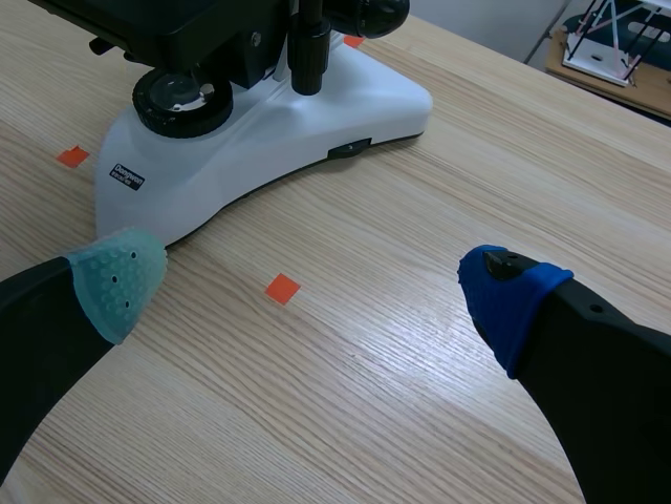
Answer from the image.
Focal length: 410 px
(1) how far the spot at pixel (430,273) from the spot at pixel (453,188)
Use cm.
Solution: 9.5 cm
(2) If you stretched a string from the spot at pixel (598,147) straight to the spot at pixel (237,401), how long would it be in cm?
Solution: 42.6 cm
(3) Depth check: which is nearer the camera, the spot at pixel (237,401) or the spot at pixel (430,273)?
Solution: the spot at pixel (237,401)
(4) How far does the spot at pixel (623,310) sit from the spot at pixel (232,159) in cm?
Solution: 32.7 cm
(5) Which object lies further away from the lens, the spot at pixel (232,159) or the spot at pixel (598,147)?
Solution: the spot at pixel (598,147)
